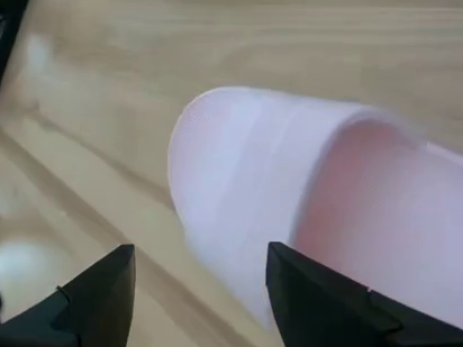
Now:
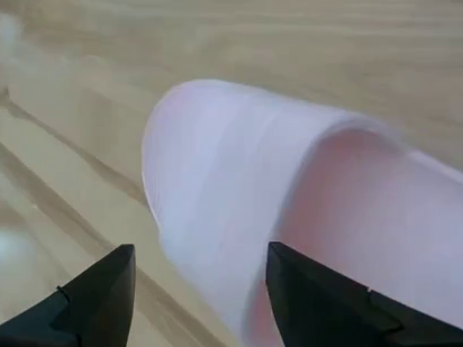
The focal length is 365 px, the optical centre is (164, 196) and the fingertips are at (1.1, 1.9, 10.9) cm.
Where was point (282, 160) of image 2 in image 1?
[300, 154]
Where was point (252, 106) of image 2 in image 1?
[272, 107]
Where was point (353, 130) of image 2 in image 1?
[368, 122]
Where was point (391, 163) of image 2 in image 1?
[408, 155]
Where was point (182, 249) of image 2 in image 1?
[207, 248]
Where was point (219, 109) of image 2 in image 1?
[243, 112]
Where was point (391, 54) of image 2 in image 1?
[409, 59]
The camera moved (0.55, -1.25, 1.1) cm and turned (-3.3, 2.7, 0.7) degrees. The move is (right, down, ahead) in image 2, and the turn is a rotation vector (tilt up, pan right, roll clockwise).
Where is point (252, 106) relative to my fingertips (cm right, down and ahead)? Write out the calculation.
Match in image 1: (272, 107)
Lens distortion: small
With the camera's turn undone = (272, 107) rotated by (3.3, -2.7, -0.7) degrees = (254, 84)
Disparity in y = 84 - 106 = -22 px
Pixels from centre = 84 - 196 = -112 px
Depth = (focal length × move down - pixels from centre × move ahead) / disparity = (365 × (-1.25) - (-112) × 1.1) / (-22) = (-456.25 - (-123.2)) / (-22) = -333.05 / (-22) = 15.1 cm
Right of the camera = (x - centre x) × depth / focal length = (252 - 164) × 15.1 / 365 = 3.6 cm
Down from the camera = (y - centre y) × depth / focal length = (106 - 196) × 15.1 / 365 = -3.7 cm
Offset = (right, down, depth) - fingertips = (3.6, -3.7, 15.1) - (1.1, 1.9, 10.9) = (2.5, -5.6, 4.2) cm
If I closed now, would that point be between the fingertips? no
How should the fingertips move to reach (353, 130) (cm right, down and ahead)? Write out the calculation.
Match in image 1: (368, 122)
Lens distortion: small
With the camera's turn undone = (368, 122) rotated by (3.3, -2.7, -0.7) degrees = (348, 100)
Disparity in y = 100 - 130 = -30 px
Pixels from centre = 100 - 196 = -96 px
Depth = (focal length × move down - pixels from centre × move ahead) / disparity = (365 × (-1.25) - (-96) × 1.1) / (-30) = (-456.25 - (-105.6)) / (-30) = -350.65 / (-30) = 11.7 cm
Right of the camera = (x - centre x) × depth / focal length = (353 - 164) × 11.7 / 365 = 6.1 cm
Down from the camera = (y - centre y) × depth / focal length = (130 - 196) × 11.7 / 365 = -2.1 cm
Offset = (right, down, depth) - fingertips = (6.1, -2.1, 11.7) - (1.1, 1.9, 10.9) = (5.0, -4.0, 0.8) cm
If I closed now, would that point be between the fingertips? no
